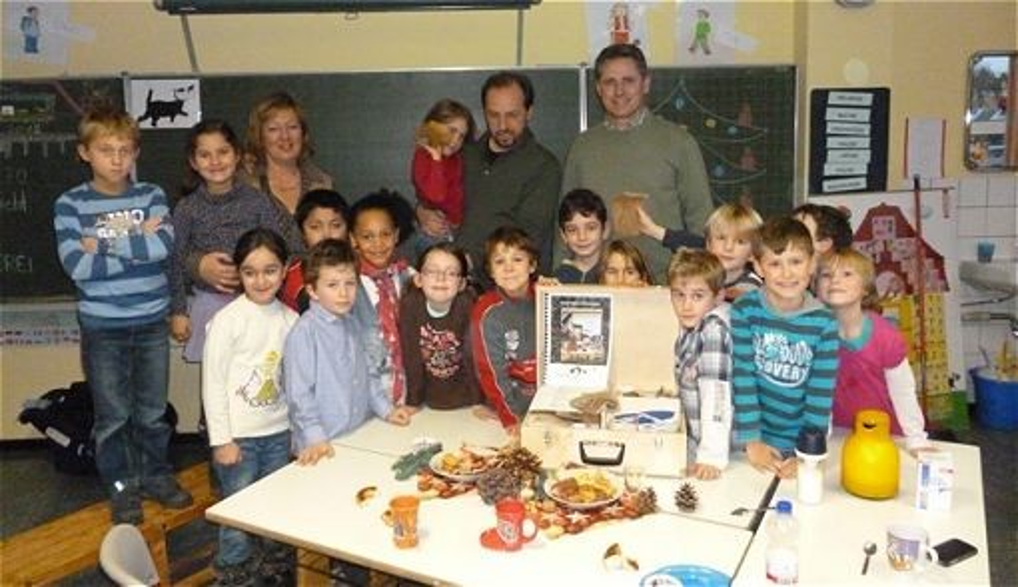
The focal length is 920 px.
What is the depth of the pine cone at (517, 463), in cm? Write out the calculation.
Edge pixels: (503, 452), (542, 477)
Actual size ≈ 11.1 cm
Size in the image = √((542 - 503)² + (477 - 452)²) = 46 px
Depth = focal length × actual size / size in the image = 920 × 11.1 / 46 = 222.0 cm
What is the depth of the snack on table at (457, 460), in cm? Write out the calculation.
Edge pixels: (429, 462), (491, 461)
Actual size ≈ 15.0 cm
Size in the image = √((491 - 429)² + (462 - 461)²) = 62 px
Depth = focal length × actual size / size in the image = 920 × 15.0 / 62 = 222.6 cm
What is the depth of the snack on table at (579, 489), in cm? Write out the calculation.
Edge pixels: (549, 495), (616, 483)
Actual size ≈ 15.5 cm
Size in the image = √((616 - 549)² + (495 - 483)²) = 68 px
Depth = focal length × actual size / size in the image = 920 × 15.5 / 68 = 209.7 cm
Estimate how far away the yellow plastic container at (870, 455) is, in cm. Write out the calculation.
Edge pixels: (871, 409), (871, 500)
Actual size ≈ 20.6 cm
Size in the image = 500 - 409 = 91 px
Depth = focal length × actual size / size in the image = 920 × 20.6 / 91 = 208.3 cm
